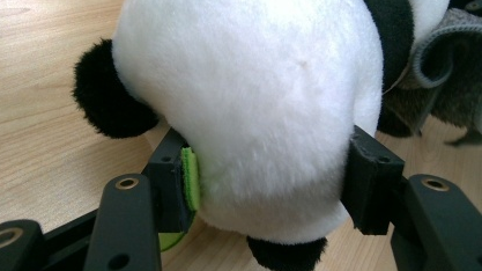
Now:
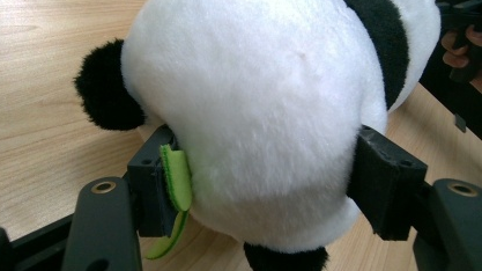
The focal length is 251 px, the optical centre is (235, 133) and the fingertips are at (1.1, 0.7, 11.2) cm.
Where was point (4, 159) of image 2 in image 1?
[2, 142]
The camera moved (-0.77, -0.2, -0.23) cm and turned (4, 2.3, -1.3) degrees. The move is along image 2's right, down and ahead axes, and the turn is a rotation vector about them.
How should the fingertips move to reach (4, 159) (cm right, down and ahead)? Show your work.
In image 1: (2, 142)
Lens distortion: small
Corrected for the turn = (2, 142) rotated by (-4, -2.3, 1.3) degrees = (-19, 155)
Parallax in x = -19 - 4 = -23 px
Pixels from centre = -19 - 235 = -254 px
Depth = (focal length * move right - pixels from centre * move ahead) / parallax = (251 * (-0.77) - (-254) * (-0.23)) / (-23) = (-193.27 - 58.42) / (-23) = -251.69 / (-23) = 10.9 cm
Right of the camera ≈ -10.2 cm
Down from the camera ≈ 1.1 cm
Offset = (right, down, depth) - fingertips = (-10.2, 1.1, 10.9) - (1.1, 0.7, 11.2) = (-11.3, 0.4, -0.3) cm
Is that point where the fingertips would close? no
